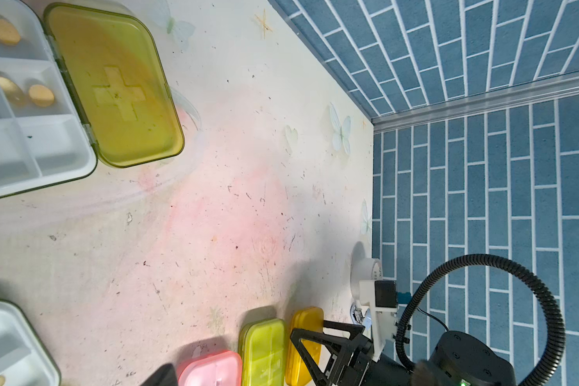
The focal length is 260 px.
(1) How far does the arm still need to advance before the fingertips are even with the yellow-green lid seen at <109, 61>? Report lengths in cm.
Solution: 16.3 centimeters.
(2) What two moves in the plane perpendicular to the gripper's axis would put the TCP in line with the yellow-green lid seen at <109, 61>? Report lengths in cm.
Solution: Go 13.9 centimeters left and 9.6 centimeters up.
